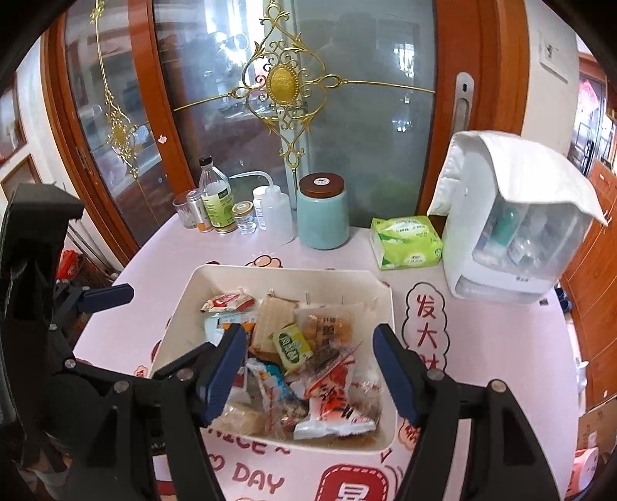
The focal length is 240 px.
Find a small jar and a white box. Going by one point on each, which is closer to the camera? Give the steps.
Small jar: pixel (243, 211), depth: about 52.5 cm
White box: pixel (316, 288), depth: about 37.7 cm
Comparison: 37.7 < 52.5
Closer to the camera: white box
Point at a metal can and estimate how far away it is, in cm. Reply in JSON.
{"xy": [193, 197], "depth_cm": 51.7}
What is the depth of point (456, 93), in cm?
28.0
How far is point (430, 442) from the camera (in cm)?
4.5
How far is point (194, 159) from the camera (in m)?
0.544
